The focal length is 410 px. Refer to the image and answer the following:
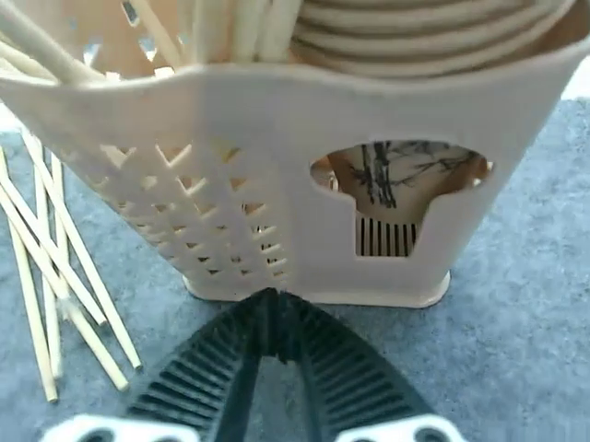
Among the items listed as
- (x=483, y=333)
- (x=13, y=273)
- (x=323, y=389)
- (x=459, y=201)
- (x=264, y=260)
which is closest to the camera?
(x=323, y=389)

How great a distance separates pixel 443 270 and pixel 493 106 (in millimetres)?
99

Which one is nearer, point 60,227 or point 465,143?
point 465,143

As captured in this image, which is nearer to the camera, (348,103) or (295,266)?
(348,103)

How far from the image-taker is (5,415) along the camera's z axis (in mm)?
205

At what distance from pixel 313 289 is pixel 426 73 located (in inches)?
5.39

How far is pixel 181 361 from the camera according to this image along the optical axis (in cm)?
9.4

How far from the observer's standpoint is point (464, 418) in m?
0.188

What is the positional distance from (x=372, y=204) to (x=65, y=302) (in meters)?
0.185

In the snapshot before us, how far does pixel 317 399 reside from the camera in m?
0.086

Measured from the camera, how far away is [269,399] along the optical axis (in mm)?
199

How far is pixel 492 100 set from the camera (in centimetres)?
9.5

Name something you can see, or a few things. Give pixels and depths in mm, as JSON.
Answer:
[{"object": "cup", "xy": [387, 176], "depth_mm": 134}]

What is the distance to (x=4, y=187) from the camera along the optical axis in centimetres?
27.5

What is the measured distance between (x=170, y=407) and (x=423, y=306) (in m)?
0.157

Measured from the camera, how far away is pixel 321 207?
13.7 cm

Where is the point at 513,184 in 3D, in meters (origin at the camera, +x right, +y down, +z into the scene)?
(0.122, -0.022, 0.247)

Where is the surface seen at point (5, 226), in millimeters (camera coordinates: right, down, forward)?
(-190, 3, 262)
